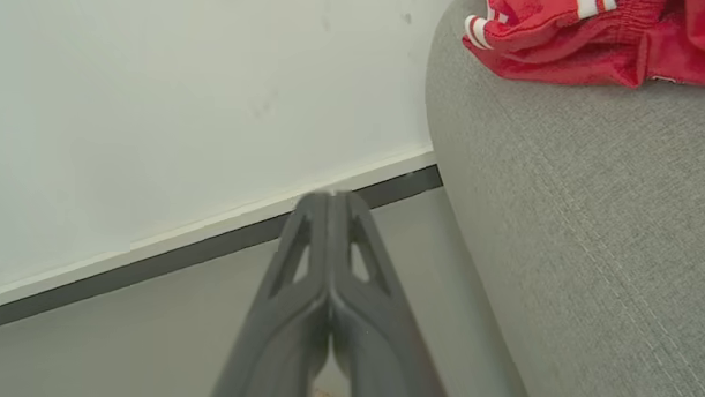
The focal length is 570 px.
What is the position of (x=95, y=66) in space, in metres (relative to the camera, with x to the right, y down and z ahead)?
(-0.296, -0.152, 0.635)

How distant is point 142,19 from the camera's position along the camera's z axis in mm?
608

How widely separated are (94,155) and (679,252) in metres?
0.669

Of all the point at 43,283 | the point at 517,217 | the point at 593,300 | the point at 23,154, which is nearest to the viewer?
the point at 593,300

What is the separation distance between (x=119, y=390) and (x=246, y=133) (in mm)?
364

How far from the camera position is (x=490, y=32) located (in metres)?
0.304

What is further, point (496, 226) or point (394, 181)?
point (394, 181)

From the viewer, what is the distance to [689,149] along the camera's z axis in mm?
243

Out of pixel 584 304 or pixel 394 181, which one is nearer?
pixel 584 304

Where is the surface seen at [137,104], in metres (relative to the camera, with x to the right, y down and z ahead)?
(-0.258, -0.113, 0.667)

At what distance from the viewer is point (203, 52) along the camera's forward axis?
635mm

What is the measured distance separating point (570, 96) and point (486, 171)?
0.242 feet

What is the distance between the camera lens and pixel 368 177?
74.1cm

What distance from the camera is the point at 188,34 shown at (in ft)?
2.038

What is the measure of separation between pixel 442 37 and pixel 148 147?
1.356ft

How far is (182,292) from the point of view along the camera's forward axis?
79.8cm

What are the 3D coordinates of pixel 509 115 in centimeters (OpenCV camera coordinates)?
(9.6, -5.1, 34.0)

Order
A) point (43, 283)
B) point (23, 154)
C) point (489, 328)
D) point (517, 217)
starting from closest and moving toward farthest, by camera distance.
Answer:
point (517, 217) < point (489, 328) < point (23, 154) < point (43, 283)

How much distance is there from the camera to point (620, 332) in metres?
0.235

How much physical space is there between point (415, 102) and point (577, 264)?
0.455m

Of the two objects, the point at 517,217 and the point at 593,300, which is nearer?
the point at 593,300

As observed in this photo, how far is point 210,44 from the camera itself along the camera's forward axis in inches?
24.84

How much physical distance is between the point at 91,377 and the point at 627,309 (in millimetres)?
706
